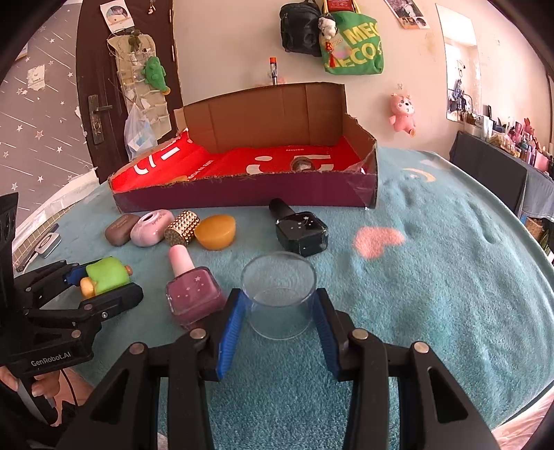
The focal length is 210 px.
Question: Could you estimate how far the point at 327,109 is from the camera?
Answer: Around 35.6 centimetres.

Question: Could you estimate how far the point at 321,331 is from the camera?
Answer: Around 8.9 centimetres.

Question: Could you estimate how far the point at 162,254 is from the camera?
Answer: Around 17.9 centimetres.

